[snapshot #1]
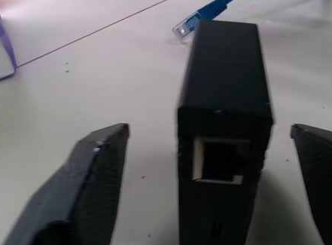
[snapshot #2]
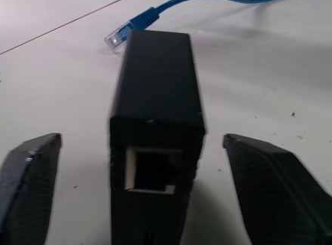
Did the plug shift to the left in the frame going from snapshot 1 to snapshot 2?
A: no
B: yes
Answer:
B
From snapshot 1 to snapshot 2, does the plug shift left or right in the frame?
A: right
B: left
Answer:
B
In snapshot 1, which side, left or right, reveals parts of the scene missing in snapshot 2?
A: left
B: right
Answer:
A
